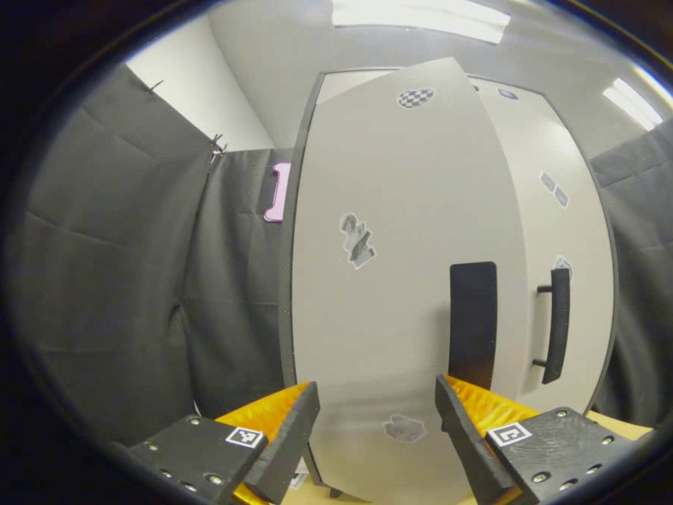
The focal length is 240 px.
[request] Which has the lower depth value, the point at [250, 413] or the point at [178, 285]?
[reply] point at [250, 413]
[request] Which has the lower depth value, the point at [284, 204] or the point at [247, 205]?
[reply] point at [284, 204]
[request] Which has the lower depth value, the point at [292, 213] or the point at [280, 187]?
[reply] point at [292, 213]
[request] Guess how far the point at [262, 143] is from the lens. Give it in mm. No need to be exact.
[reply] 2221
